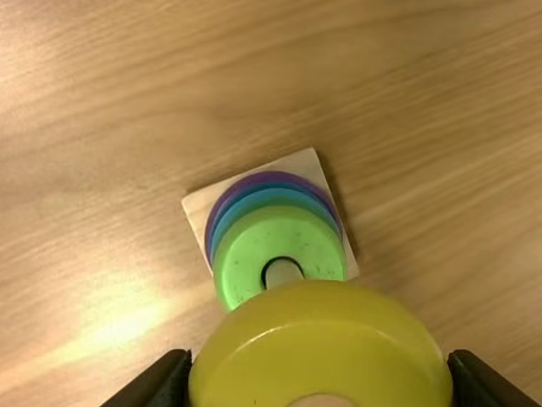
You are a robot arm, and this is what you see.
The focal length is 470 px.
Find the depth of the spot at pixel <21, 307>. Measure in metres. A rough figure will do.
0.30
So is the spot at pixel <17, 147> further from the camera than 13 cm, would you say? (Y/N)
Y
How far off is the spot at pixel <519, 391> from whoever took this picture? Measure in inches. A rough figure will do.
3
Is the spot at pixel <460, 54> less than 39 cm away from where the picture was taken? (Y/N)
Y
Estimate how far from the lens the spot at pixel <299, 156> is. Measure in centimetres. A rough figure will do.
28
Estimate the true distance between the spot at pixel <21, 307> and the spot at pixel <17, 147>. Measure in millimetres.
96
